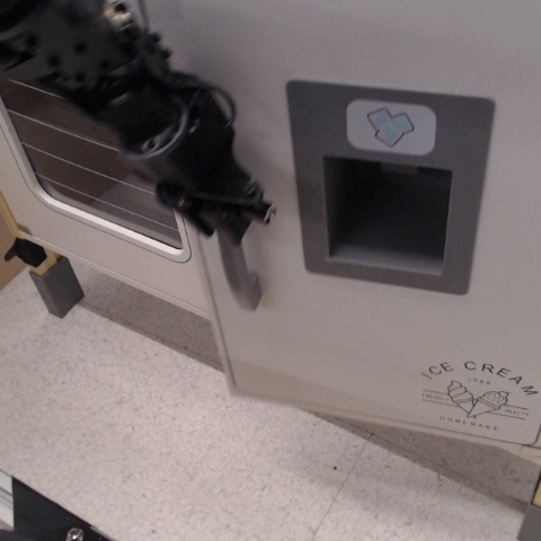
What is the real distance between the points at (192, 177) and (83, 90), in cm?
7.3
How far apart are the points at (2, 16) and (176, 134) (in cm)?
13.2
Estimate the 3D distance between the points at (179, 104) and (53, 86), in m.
0.068
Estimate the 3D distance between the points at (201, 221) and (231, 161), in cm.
6.8
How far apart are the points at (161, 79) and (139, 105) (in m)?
0.017
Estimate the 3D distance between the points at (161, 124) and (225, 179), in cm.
5.3
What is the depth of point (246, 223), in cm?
44.5
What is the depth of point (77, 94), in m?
0.328
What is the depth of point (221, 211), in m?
0.400
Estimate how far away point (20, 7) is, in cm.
22.3
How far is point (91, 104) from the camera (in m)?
0.326
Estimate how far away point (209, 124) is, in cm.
38.0
